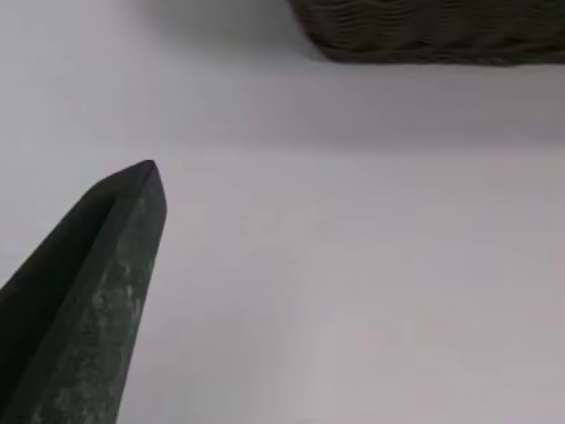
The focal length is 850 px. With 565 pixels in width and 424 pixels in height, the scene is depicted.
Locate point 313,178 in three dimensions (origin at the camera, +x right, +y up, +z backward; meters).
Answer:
(0.015, 0.014, -0.372)

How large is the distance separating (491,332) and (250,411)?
0.099m

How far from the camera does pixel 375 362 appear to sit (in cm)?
32.9

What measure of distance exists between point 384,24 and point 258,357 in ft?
0.486

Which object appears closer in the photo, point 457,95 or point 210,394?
point 210,394

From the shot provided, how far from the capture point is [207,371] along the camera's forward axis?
0.333m

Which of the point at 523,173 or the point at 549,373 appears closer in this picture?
the point at 549,373

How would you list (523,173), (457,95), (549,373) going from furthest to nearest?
(457,95) → (523,173) → (549,373)

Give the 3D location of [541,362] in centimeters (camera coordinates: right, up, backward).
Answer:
(10.2, -5.9, -32.3)

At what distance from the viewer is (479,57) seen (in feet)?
1.276

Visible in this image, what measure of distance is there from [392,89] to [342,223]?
0.245 ft

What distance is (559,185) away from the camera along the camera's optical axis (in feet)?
1.186

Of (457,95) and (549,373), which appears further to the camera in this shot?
(457,95)

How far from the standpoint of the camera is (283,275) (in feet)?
1.150

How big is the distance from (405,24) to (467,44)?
0.112 ft

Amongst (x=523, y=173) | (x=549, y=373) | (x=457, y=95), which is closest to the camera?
(x=549, y=373)

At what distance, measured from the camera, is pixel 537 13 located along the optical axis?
341 mm

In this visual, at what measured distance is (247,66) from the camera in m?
0.404

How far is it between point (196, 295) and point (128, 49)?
0.433ft

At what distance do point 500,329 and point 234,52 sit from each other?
181 millimetres

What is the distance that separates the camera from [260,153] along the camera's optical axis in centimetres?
38.0

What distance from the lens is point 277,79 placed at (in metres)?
0.400

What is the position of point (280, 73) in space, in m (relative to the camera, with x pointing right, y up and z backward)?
(0.001, 0.064, -0.401)
